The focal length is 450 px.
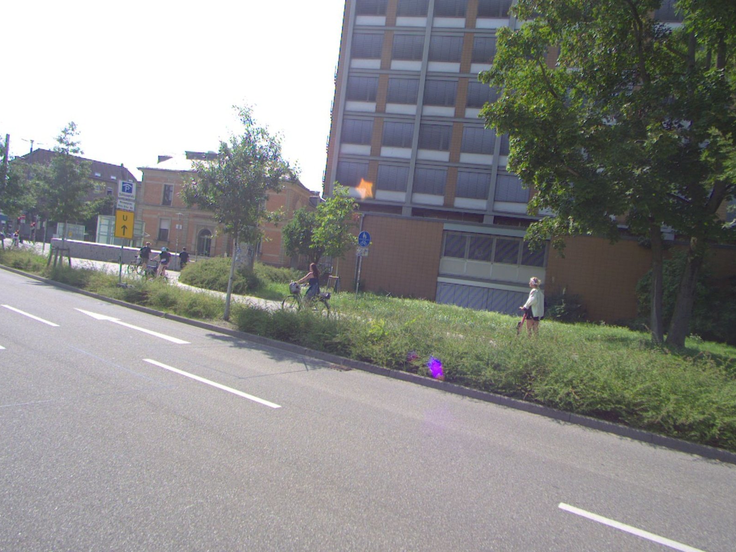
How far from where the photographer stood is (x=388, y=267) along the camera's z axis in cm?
2654

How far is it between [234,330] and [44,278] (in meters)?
11.2

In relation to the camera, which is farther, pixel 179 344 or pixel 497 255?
pixel 497 255

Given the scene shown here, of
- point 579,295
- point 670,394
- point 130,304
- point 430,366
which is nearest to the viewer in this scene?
point 670,394

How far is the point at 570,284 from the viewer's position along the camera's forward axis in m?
23.9

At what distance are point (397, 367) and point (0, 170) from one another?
28916mm

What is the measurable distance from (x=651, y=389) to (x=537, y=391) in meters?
1.52

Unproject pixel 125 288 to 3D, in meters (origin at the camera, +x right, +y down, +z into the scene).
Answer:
(-8.09, 0.42, 15.45)

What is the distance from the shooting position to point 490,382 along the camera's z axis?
7.12m

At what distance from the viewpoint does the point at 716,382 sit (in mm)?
6181

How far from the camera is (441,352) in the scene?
8031mm

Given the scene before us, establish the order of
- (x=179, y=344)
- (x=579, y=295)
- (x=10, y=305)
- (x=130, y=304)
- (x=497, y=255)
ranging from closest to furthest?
(x=179, y=344), (x=10, y=305), (x=130, y=304), (x=579, y=295), (x=497, y=255)

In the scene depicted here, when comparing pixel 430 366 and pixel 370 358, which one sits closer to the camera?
pixel 430 366

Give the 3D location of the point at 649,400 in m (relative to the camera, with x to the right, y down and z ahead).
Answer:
(3.80, 1.62, 5.97)

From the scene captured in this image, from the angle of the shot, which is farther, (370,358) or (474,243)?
(474,243)

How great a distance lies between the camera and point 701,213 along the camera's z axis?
11.6 meters

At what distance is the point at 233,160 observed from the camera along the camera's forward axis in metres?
11.7

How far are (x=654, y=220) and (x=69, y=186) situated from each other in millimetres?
22036

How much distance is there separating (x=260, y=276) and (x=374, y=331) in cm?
1452

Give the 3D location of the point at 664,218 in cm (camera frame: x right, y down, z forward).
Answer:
(778, -144, 1170)

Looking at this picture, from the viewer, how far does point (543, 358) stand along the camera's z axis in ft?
23.7

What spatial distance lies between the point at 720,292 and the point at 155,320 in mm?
23584

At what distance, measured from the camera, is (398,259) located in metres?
26.4
